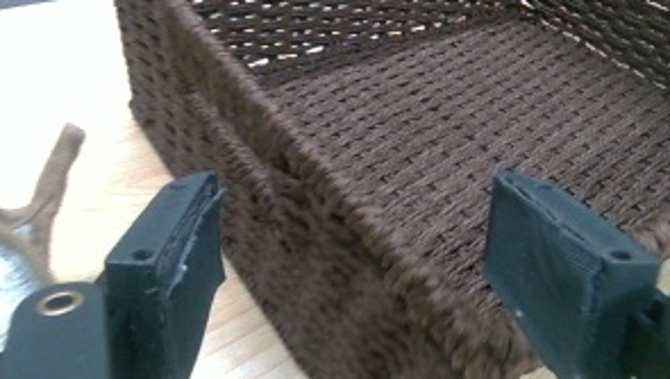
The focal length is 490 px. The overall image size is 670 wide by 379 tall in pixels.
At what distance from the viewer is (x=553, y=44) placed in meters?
0.444

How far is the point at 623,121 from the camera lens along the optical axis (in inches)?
14.90

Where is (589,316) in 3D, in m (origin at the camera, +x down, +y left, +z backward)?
(0.019, -0.037, -0.075)

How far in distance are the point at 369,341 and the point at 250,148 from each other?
0.079 m

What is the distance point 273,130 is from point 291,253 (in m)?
0.051

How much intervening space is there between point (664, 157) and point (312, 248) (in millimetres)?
303

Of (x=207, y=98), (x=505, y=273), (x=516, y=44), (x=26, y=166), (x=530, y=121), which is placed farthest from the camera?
(x=516, y=44)

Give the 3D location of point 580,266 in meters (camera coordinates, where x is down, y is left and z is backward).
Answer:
(0.012, -0.037, -0.076)

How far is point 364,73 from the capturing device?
1.220 feet

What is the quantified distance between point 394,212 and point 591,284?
212 mm

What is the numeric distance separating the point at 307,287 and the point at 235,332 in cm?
6.4

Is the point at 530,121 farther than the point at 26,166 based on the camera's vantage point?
Yes

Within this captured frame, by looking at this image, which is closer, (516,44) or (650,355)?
(650,355)

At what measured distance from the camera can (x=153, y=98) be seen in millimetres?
261

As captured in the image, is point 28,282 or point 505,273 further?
point 28,282

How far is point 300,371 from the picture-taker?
0.222 m

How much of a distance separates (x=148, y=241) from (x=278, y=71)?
0.960 feet

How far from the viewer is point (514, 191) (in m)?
0.094

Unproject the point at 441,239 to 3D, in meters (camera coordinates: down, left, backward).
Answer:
(0.028, -0.058, -0.278)

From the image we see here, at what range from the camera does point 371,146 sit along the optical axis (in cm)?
32.0

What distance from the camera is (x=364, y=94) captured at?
35.5 centimetres

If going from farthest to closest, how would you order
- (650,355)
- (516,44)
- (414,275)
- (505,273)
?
(516,44) → (414,275) → (505,273) → (650,355)

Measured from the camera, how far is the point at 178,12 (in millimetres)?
189
